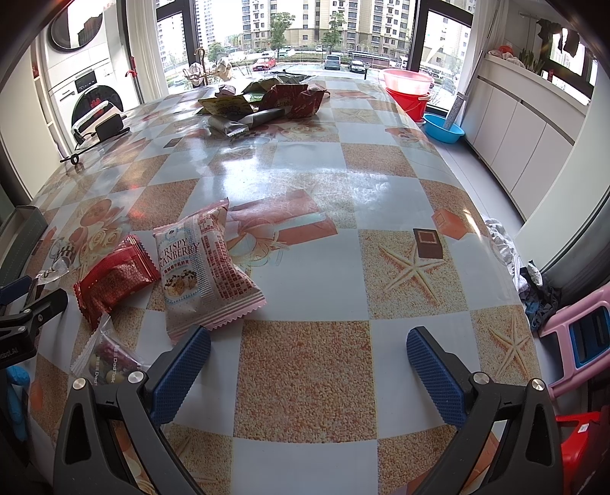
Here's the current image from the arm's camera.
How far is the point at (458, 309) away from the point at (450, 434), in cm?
It's about 7 cm.
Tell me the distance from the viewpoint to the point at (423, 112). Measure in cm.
Maybe 130 cm.
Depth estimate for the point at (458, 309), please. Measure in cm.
12 cm from the camera.
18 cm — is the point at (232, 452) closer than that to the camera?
yes
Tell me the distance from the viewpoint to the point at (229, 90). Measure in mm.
Looks like 342 mm.
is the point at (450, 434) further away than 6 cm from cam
yes
